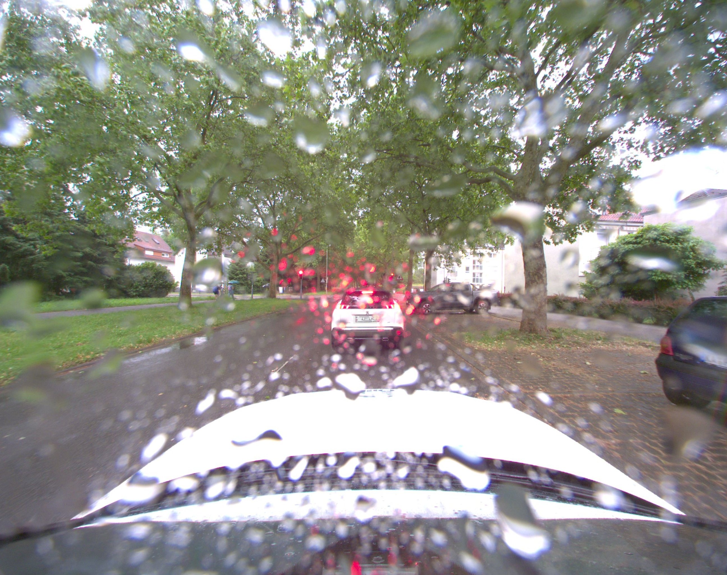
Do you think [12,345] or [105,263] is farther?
[105,263]

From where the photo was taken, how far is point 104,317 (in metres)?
10.4

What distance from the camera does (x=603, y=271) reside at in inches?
587

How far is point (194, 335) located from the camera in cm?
864

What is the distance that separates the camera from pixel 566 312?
15.2 meters

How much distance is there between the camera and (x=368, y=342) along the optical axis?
20.3 feet

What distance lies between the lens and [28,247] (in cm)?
1925

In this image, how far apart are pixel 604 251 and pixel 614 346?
1071 centimetres

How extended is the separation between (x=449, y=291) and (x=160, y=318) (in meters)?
13.7

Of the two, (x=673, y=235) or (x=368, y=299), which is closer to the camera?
(x=368, y=299)

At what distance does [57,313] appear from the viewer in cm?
1180

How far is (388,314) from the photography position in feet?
20.6

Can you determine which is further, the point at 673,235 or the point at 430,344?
the point at 673,235

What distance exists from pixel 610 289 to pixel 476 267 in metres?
38.9

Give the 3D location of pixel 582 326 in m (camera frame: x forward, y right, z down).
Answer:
(9.83, 7.73, 1.45)

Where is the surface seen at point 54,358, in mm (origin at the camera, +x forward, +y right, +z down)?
(5168, -5967, 1354)

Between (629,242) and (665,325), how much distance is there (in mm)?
13665

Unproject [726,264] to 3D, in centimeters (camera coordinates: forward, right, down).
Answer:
(1170, 1541, -92)

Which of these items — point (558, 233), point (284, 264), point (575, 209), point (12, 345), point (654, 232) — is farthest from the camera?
point (284, 264)

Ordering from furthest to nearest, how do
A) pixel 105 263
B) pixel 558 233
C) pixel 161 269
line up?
pixel 161 269, pixel 105 263, pixel 558 233

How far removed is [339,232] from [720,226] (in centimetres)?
2687

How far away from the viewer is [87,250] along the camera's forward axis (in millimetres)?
23237

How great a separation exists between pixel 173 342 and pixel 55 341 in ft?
7.36
